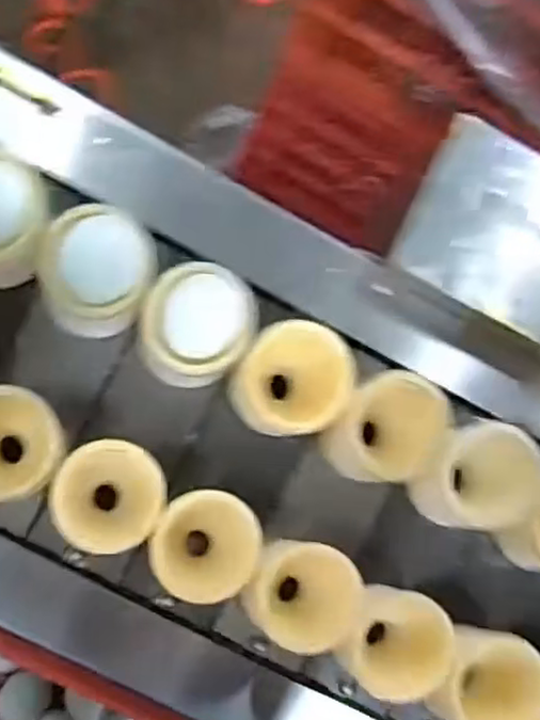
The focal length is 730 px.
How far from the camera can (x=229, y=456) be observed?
47.8 centimetres

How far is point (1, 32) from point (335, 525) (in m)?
1.473

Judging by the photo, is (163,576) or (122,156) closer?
(163,576)

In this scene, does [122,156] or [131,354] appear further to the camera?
[122,156]

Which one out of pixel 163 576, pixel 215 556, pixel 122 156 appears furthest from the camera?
pixel 122 156

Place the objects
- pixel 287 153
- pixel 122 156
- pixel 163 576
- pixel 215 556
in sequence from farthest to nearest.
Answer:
pixel 287 153
pixel 122 156
pixel 215 556
pixel 163 576

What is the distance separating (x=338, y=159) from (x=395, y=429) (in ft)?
1.610

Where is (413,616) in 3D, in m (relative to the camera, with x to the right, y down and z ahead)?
(0.085, 0.154, 0.426)

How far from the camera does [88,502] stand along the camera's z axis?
413 mm

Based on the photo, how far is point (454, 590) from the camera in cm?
47.7

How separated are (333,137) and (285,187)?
116mm

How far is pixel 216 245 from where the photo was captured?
523mm

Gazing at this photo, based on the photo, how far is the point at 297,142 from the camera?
0.885 meters

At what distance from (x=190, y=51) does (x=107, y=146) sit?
3.676 ft

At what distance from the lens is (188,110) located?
1.562m

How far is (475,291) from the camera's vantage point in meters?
0.531

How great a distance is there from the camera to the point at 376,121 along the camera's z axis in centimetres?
79.9

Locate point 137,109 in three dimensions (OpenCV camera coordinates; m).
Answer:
(-0.278, -0.481, 1.570)

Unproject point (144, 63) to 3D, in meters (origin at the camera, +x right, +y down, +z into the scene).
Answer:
(-0.255, -0.550, 1.535)

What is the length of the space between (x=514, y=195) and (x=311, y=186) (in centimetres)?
44.0

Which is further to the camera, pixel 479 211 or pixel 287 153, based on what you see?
pixel 287 153

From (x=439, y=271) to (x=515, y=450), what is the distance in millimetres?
135

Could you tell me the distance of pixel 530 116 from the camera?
2.200ft
